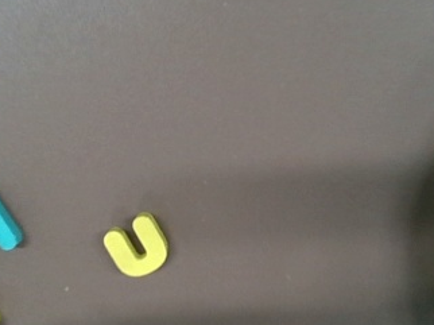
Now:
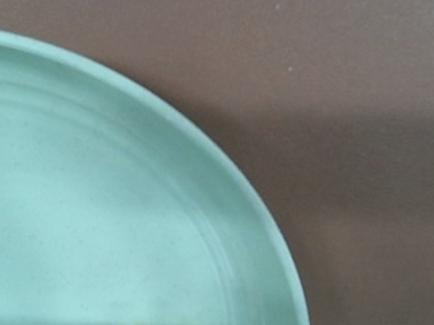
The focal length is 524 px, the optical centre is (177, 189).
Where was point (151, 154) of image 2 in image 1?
out of view
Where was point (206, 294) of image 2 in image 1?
out of view
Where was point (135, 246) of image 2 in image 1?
out of view
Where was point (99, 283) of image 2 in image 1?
out of view
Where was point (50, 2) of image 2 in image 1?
out of view
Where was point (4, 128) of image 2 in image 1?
out of view
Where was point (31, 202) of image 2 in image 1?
out of view
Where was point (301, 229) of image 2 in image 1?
out of view
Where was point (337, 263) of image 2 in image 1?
out of view
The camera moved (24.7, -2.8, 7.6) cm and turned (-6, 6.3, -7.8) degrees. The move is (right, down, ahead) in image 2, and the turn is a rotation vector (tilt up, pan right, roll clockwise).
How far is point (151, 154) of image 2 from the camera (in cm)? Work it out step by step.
Match in image 1: out of view, so can't triangulate
Depth ≈ 14.7 cm
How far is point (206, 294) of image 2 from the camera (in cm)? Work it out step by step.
Match in image 1: out of view, so can't triangulate
Depth ≈ 16.4 cm
